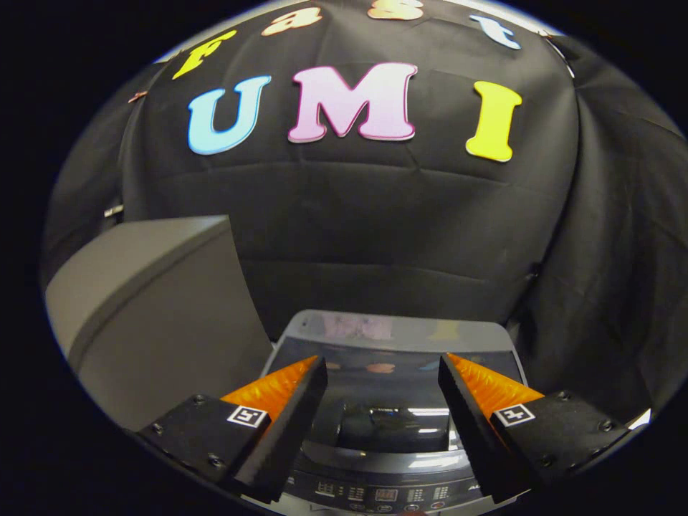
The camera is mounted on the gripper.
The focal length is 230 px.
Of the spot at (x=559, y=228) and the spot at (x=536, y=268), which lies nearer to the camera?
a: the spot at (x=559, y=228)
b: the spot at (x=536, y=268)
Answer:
a
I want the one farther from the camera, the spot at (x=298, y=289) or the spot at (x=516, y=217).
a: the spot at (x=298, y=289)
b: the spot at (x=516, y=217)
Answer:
a
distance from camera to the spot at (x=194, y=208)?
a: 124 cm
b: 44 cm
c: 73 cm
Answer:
c
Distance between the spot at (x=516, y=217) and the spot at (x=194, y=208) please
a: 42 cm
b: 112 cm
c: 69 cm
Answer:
b
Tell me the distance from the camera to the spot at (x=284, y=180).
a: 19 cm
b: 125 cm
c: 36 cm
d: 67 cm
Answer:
d
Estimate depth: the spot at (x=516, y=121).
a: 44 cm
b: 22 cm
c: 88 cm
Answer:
a
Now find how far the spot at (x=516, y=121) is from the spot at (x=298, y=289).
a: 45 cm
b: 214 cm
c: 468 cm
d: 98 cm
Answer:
d
